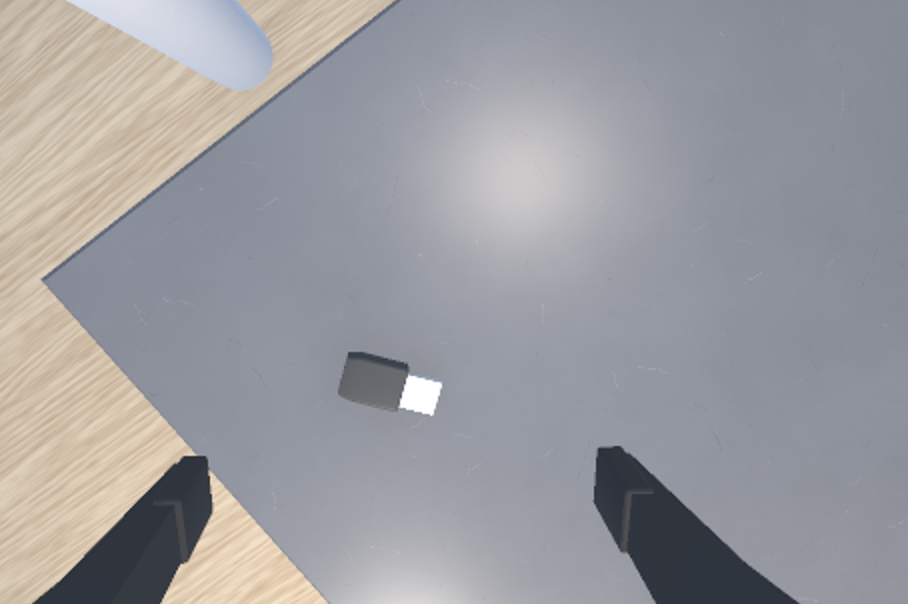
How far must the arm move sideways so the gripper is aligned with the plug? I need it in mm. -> left by 6
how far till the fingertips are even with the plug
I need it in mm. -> 113
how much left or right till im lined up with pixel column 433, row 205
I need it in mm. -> right by 15
